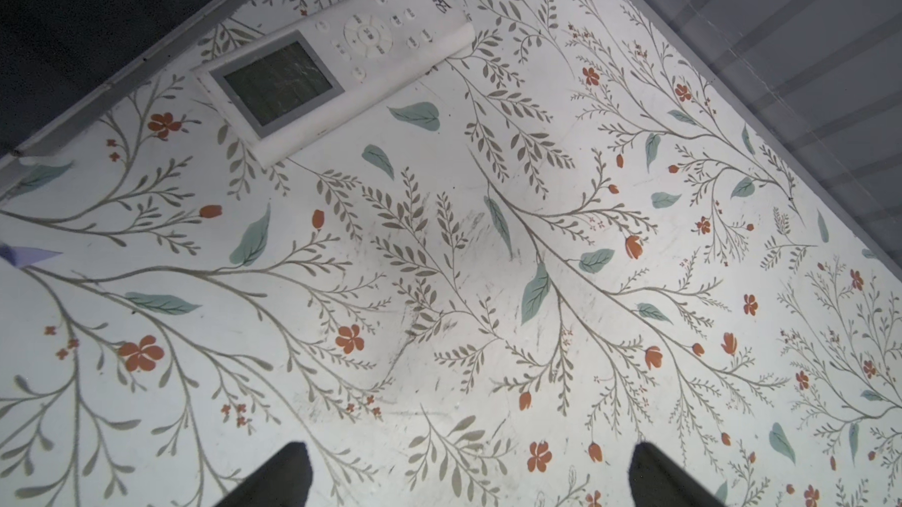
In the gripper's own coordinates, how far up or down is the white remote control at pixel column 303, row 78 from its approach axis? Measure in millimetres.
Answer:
91 up
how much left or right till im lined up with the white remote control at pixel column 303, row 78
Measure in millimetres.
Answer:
88 left
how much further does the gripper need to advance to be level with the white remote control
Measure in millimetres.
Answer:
141
